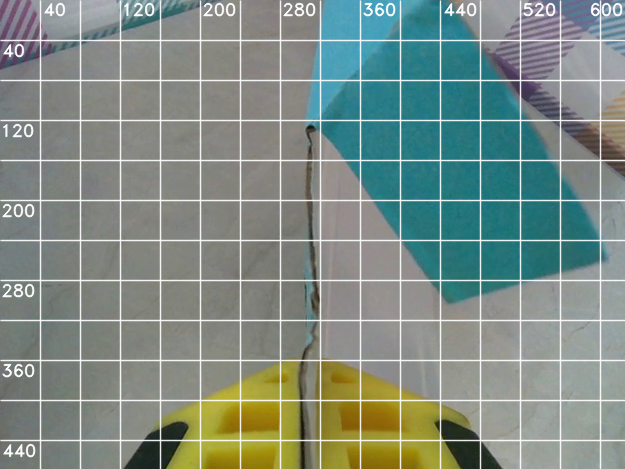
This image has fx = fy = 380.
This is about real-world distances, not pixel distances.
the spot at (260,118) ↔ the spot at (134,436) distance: 33 centimeters.
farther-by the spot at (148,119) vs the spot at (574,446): 9 centimeters.
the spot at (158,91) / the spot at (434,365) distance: 40 centimeters.
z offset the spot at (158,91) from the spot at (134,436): 16 centimeters.
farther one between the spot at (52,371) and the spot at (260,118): The spot at (260,118).
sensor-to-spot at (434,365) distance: 33 centimeters.
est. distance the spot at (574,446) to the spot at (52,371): 42 centimeters.
